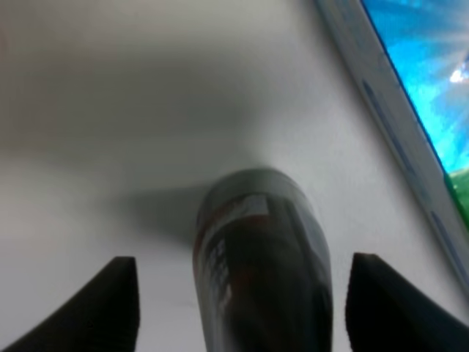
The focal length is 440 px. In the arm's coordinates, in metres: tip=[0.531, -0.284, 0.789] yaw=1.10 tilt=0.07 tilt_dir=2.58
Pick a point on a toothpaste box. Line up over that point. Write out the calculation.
Toothpaste box: pixel (410, 95)
Going straight down, the gripper lands at: (242, 204)
Offset right in the picture ≈ 0.046 m
Offset up in the picture ≈ 0.049 m
Picture right, in the arm's axes = (cos(yaw), sin(yaw)) = (cos(1.10), sin(1.10)) = (0.454, 0.891)
Picture up, in the arm's axes = (-sin(yaw), cos(yaw)) = (-0.891, 0.454)
Move = offset right * picture right + offset up * picture up = 0.046 * (0.454, 0.891) + 0.049 * (-0.891, 0.454) = (-0.023, 0.063) m
Goal = tip + move = (0.531, -0.284) + (-0.023, 0.063) = (0.508, -0.221) m
Distance to move = sqrt((-0.023)^2 + 0.063^2) = 0.067 m
Lined up to begin with (within 0.02 m)? 0.067 >= 0.02, so no
